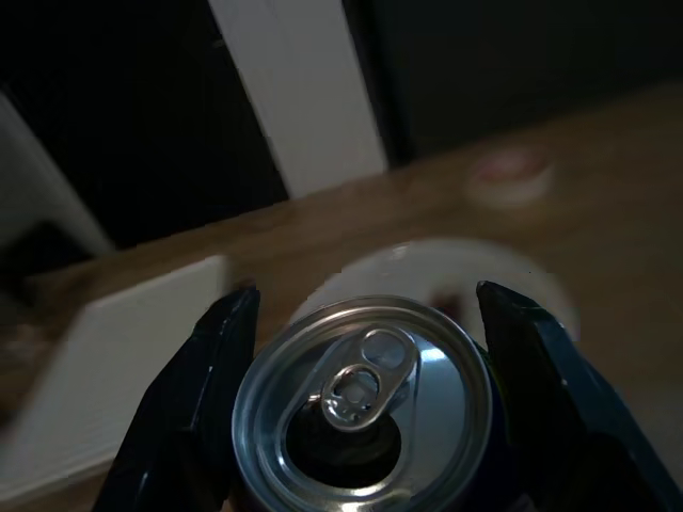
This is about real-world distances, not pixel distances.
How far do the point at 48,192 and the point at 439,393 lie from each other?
966mm

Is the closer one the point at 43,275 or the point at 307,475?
the point at 307,475

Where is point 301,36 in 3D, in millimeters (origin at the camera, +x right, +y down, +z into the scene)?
(-59, -291, 577)

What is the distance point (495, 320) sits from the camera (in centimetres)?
8.8

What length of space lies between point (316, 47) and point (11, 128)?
0.617 meters

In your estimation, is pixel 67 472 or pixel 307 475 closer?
pixel 307 475

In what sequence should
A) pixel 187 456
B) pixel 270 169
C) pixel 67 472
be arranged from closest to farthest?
1. pixel 187 456
2. pixel 67 472
3. pixel 270 169

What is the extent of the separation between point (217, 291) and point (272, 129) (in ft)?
1.033

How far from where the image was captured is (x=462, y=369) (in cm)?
7.8

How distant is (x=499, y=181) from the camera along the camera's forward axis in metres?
0.490

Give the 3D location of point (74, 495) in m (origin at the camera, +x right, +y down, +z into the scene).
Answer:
(-0.184, 0.163, 0.292)

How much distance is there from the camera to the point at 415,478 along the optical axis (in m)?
0.066

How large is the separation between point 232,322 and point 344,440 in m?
0.030

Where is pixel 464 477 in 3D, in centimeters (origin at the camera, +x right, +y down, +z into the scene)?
(1.8, 3.4, 6.5)

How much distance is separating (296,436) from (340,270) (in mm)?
380

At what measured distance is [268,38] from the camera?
0.585 metres

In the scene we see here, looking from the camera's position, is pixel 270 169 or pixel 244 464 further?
pixel 270 169

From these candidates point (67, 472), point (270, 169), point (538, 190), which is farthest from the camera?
point (270, 169)

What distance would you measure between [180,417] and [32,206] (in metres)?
0.982

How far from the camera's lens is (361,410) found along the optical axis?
7.2 cm

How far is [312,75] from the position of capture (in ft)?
1.967

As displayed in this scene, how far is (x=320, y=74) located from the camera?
0.597 meters

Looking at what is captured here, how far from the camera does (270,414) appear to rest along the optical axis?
0.077 m
